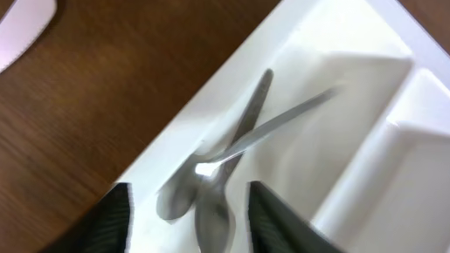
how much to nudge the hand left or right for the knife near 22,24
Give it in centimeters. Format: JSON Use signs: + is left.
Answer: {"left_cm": 10.7}
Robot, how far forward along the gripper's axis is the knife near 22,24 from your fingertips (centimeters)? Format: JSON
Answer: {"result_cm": 10.9}
